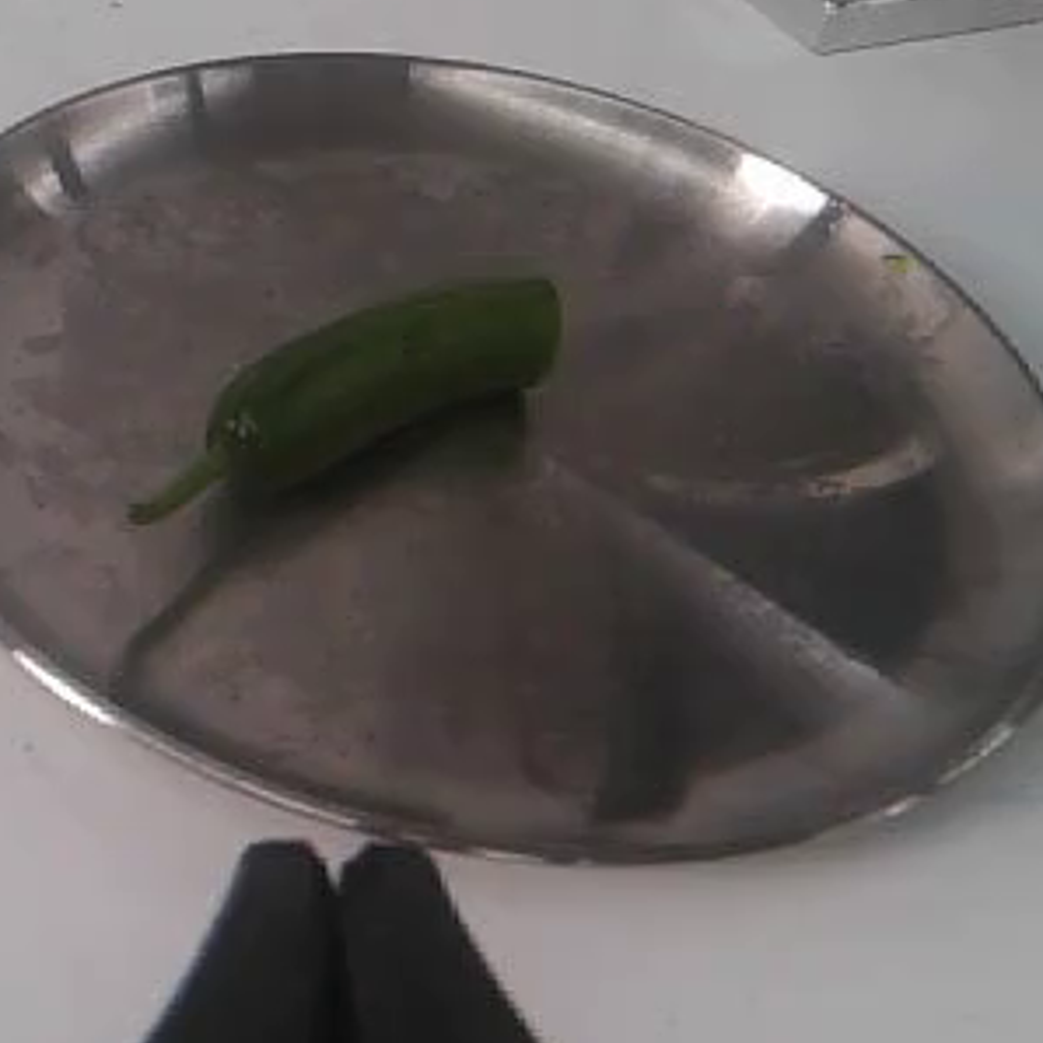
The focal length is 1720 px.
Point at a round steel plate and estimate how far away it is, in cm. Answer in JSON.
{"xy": [806, 624], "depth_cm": 33.3}
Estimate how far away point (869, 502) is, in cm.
36.5
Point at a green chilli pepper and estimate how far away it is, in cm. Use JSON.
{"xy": [365, 379], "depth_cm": 34.0}
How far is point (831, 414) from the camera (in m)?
0.388
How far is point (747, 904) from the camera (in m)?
0.279
